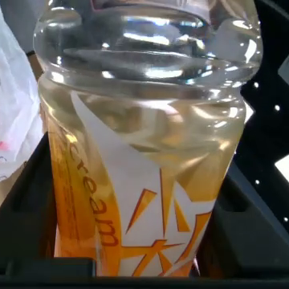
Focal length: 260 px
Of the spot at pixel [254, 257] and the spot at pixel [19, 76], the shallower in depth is the spot at pixel [254, 257].
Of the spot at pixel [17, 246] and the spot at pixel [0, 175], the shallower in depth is the spot at pixel [17, 246].
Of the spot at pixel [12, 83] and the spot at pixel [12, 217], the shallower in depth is the spot at pixel [12, 217].
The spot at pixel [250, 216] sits 8 cm from the camera.
